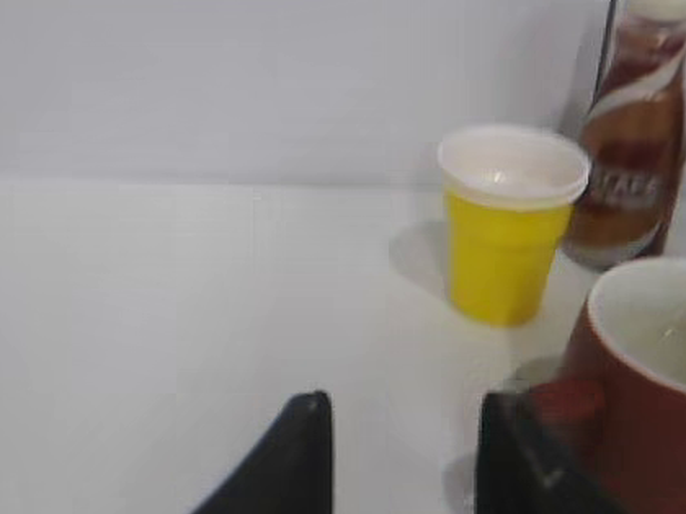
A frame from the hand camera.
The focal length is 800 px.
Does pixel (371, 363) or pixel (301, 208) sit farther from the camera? Looks like pixel (301, 208).
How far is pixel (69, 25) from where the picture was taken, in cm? Estimated at 46.6 cm.
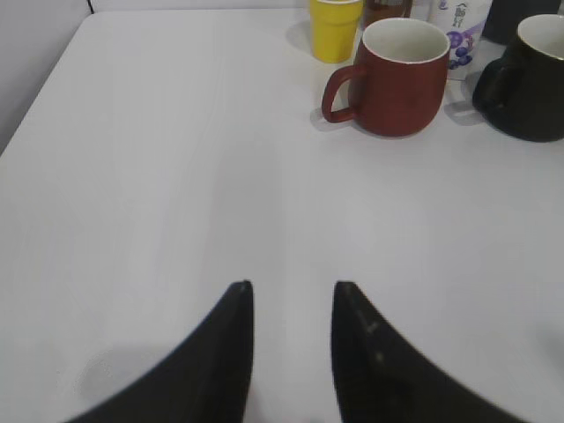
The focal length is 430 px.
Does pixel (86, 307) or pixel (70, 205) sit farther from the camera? Looks like pixel (70, 205).
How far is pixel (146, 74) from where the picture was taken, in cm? Estimated at 50.0 cm.
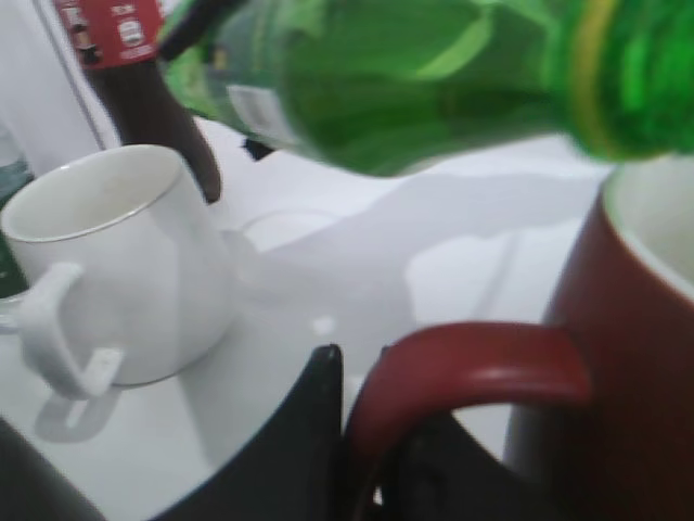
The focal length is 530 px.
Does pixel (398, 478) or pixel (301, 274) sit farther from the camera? Looks like pixel (301, 274).
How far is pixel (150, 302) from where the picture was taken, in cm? Estimated at 24.0 cm.
